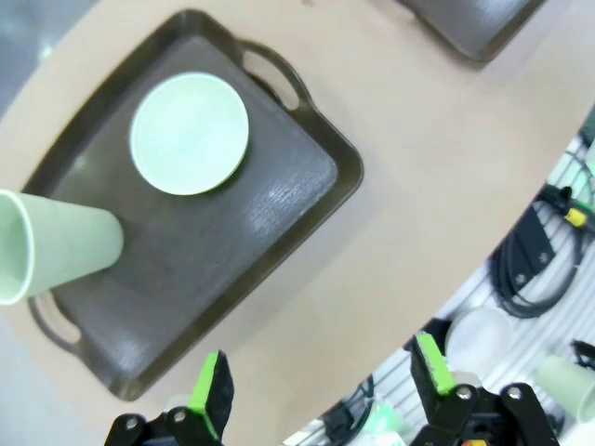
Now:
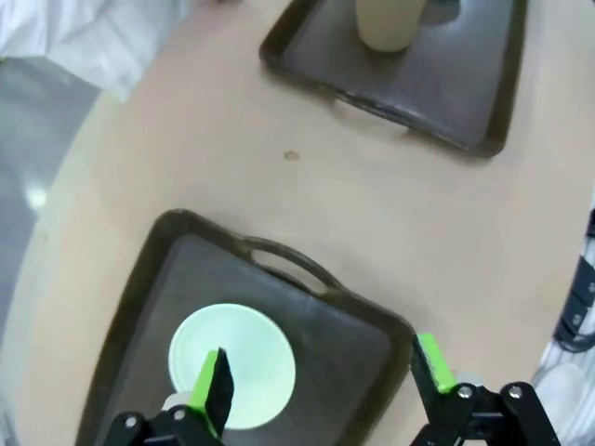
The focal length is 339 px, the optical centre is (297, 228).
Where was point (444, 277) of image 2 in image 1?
[406, 139]
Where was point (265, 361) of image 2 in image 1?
[219, 133]
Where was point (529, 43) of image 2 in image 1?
[548, 13]
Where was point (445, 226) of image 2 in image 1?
[420, 99]
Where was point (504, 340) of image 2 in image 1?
[446, 226]
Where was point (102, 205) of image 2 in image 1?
[129, 1]
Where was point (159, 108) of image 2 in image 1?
out of view
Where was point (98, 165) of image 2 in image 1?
out of view
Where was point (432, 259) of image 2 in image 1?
[400, 120]
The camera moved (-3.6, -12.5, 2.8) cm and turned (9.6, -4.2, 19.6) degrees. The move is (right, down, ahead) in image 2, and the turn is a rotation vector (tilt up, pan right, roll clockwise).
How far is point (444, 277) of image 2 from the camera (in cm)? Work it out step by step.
In image 1: (406, 139)
Lens distortion: too large to triangulate
Depth by eye ≈ 31.7 cm
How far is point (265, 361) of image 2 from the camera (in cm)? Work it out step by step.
In image 1: (219, 133)
Lens distortion: too large to triangulate
Depth by eye ≈ 27.3 cm
